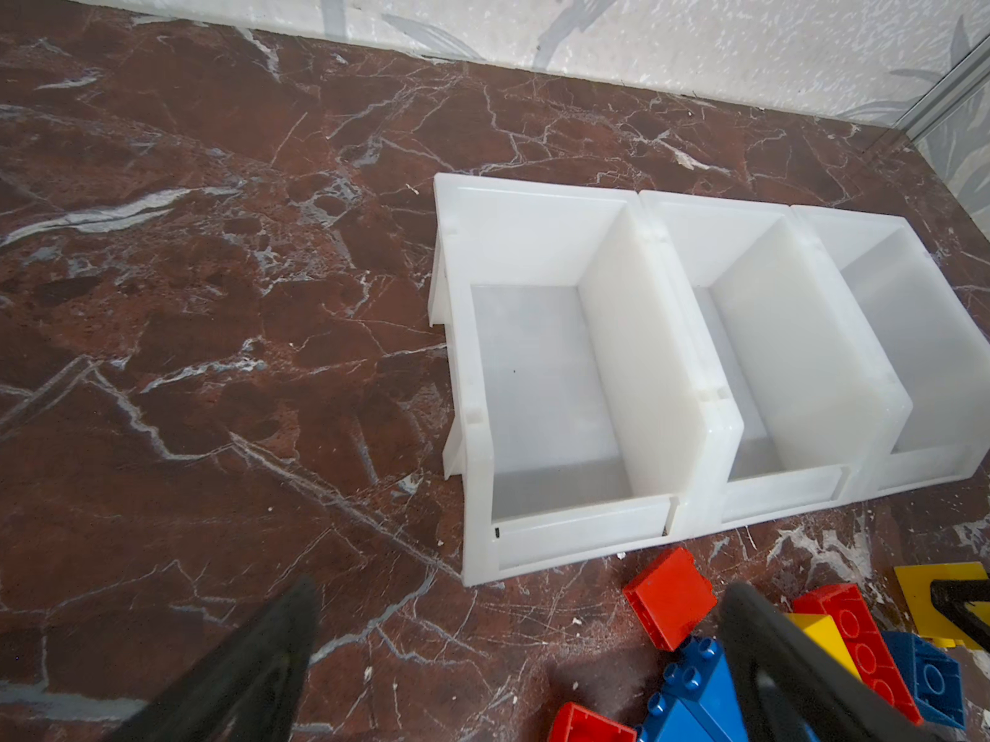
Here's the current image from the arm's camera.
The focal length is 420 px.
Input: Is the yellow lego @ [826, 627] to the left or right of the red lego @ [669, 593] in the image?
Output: Right
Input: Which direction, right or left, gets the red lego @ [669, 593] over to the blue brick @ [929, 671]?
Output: Right
